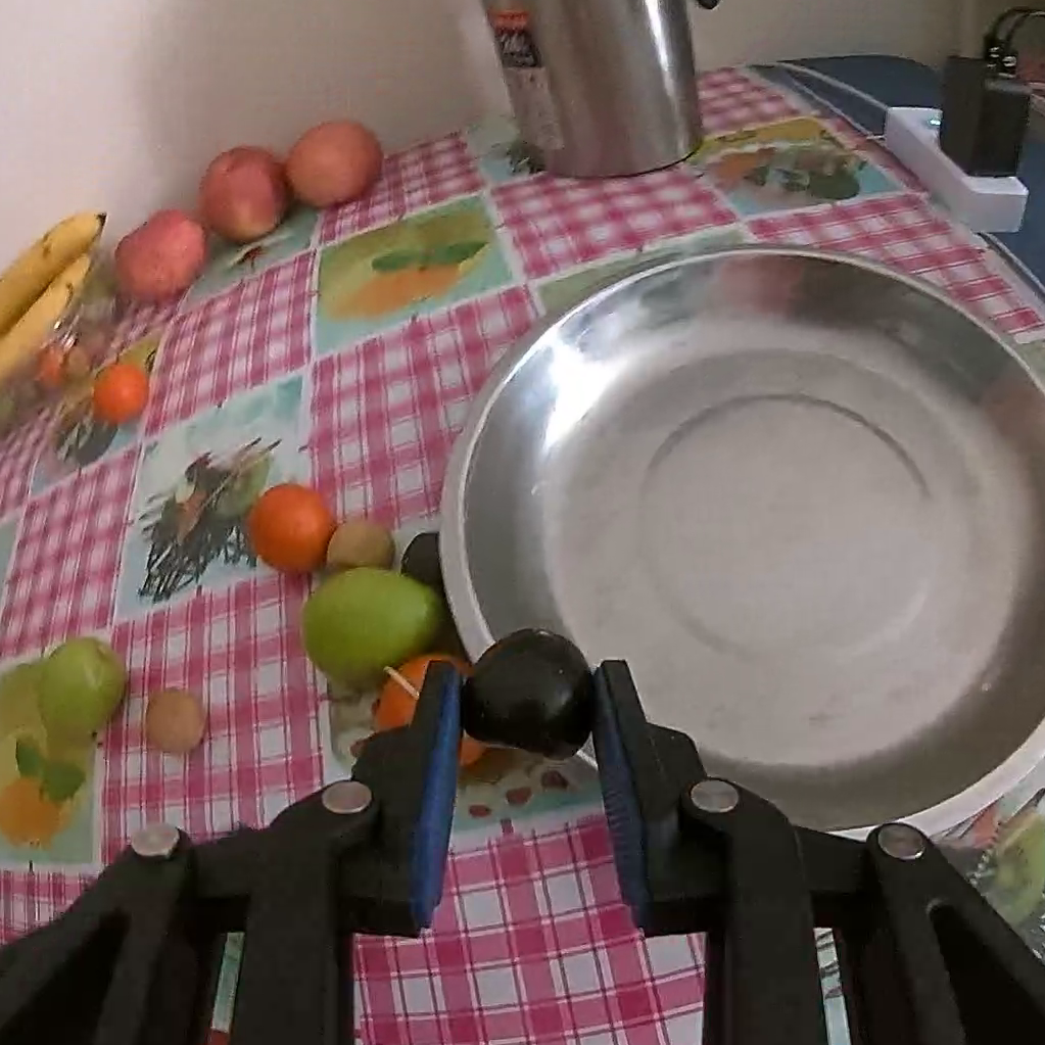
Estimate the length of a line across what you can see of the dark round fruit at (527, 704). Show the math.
Actual size ≈ 2.3 cm
Opposite edges: (517, 748), (545, 630)
Size in the image = √((545 − 517)² + (748 − 630)²) = 121 px
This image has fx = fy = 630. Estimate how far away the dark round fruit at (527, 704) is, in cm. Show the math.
Depth = focal length × actual size / size in the image = 630 × 2.3 / 121 = 12.0 cm
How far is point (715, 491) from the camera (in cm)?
21.9
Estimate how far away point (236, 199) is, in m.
0.391
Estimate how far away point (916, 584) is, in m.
0.181
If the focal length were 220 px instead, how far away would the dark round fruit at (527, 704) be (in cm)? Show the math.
Depth = focal length × actual size / size in the image = 220 × 2.3 / 121 = 4.2 cm
